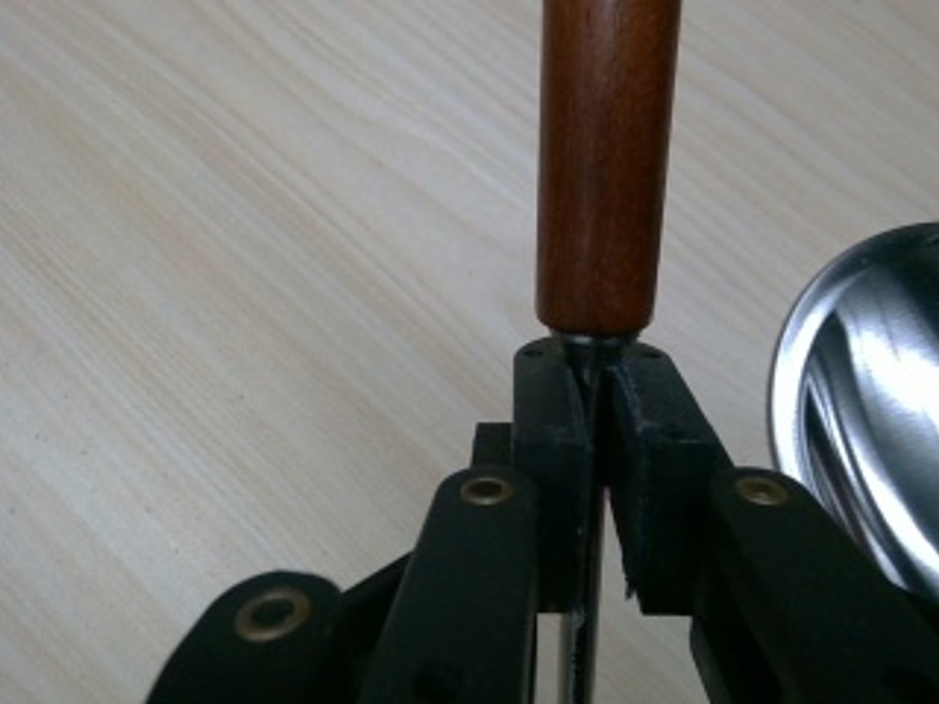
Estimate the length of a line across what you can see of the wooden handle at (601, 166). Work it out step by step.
Physical size ~ 1.7 cm
Edge pixels: (542, 165), (665, 169)
Size in pixels = sqrt((665 - 542)**2 + (169 - 165)**2) = 123 px
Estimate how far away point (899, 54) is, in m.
0.246
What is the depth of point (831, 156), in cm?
23.2
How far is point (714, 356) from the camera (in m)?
0.209
